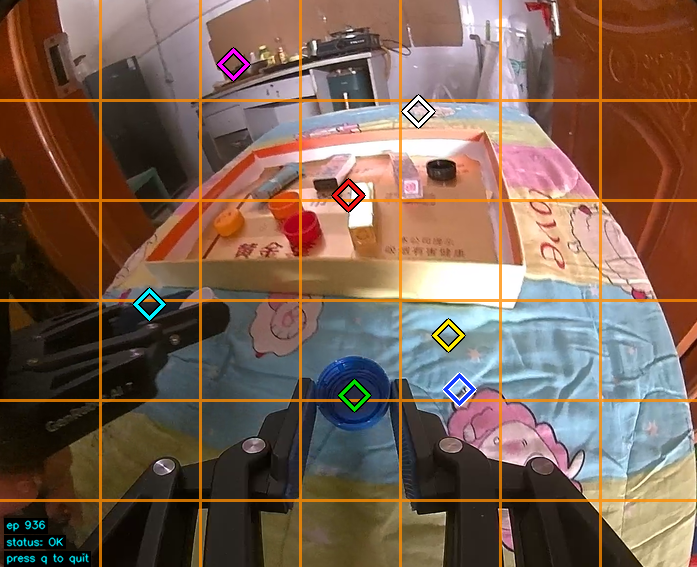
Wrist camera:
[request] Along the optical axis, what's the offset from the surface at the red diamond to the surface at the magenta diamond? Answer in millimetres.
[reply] 1510
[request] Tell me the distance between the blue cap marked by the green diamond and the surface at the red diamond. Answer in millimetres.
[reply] 203
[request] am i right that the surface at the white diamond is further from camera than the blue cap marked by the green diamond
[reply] Yes.
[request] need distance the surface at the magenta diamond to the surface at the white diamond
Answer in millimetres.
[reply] 2161
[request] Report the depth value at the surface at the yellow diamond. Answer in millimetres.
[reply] 157
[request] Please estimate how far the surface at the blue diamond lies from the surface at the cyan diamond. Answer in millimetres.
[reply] 176
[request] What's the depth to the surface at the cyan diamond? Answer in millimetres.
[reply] 150
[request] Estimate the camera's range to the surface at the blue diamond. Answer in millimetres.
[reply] 136
